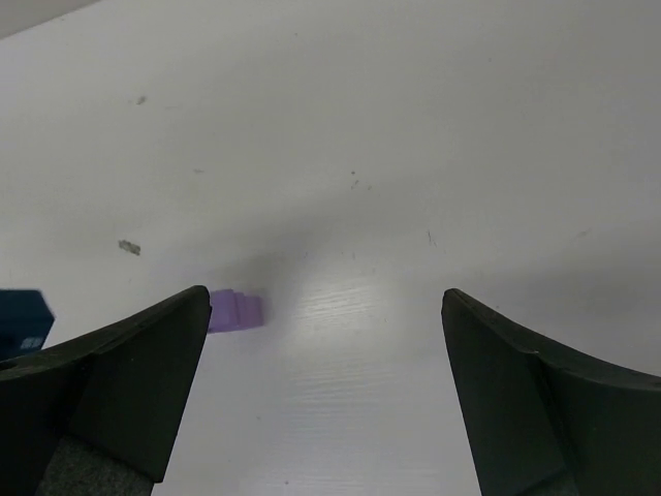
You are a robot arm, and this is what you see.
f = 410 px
### quick q: the spot at (x=635, y=55) farther from cam than the spot at (x=5, y=193)? Answer yes or no.
no

### Which of these two is further from the camera: the spot at (x=26, y=277), the spot at (x=329, y=89)?
the spot at (x=26, y=277)

### So how far away from us is the spot at (x=145, y=259) in this picture?
43.4 centimetres

### Relative to the camera, is the spot at (x=312, y=153) farther off than the spot at (x=118, y=469)? Answer yes or no.
yes

